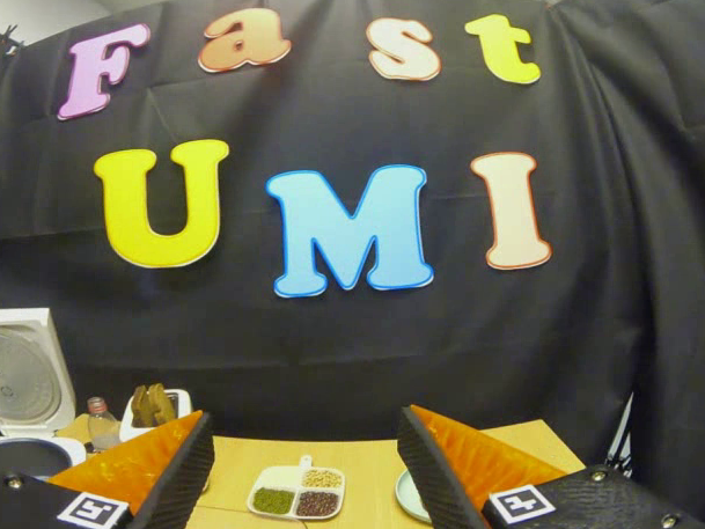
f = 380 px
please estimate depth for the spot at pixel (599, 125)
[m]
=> 0.823 m
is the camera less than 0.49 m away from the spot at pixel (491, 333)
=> No
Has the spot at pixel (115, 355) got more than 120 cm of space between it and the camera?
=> No
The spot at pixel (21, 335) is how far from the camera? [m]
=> 0.359 m
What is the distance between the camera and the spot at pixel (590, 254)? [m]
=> 0.828 m
